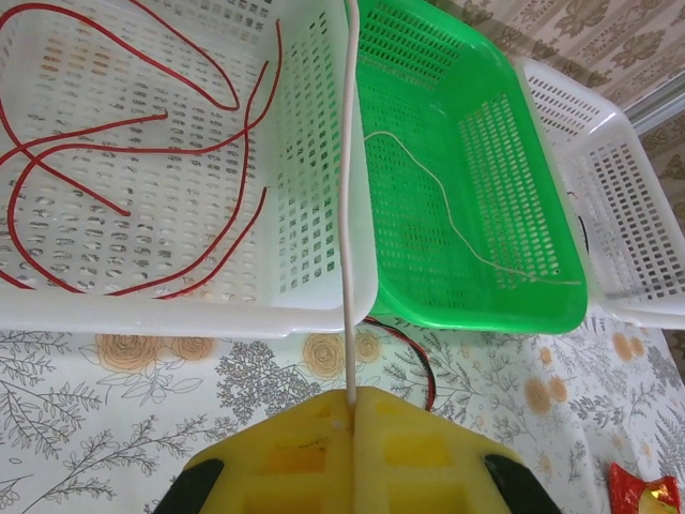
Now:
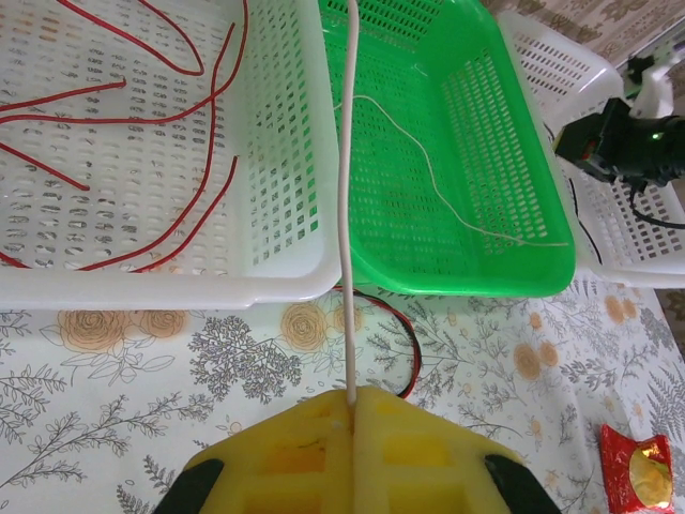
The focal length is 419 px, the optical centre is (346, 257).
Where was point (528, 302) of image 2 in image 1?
[538, 337]
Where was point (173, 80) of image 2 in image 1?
[210, 113]
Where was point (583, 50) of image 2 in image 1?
[593, 95]
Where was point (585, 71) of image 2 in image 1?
[596, 114]
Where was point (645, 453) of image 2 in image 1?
[654, 494]
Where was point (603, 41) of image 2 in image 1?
[612, 86]
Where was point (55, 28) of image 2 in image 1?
[105, 63]
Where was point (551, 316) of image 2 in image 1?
[561, 351]
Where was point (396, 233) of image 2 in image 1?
[413, 265]
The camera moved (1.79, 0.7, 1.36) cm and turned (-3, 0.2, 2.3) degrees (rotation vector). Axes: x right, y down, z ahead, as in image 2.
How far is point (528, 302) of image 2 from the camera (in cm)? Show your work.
Same point in image 1: (538, 337)
Lens distortion: small
Without the rotation = (538, 337) rotated by (3, -0.2, -2.3) degrees = (537, 307)
Shift in x = 537 − 528 = 9 px, too small to triangulate
Depth ≈ 48.5 cm
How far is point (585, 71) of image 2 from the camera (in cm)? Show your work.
Same point in image 1: (596, 114)
Lens distortion: small
Without the rotation = (596, 114) rotated by (3, -0.2, -2.3) degrees = (593, 79)
Shift in x = 593 − 585 = 8 px, too small to triangulate
Depth ≈ 60.6 cm
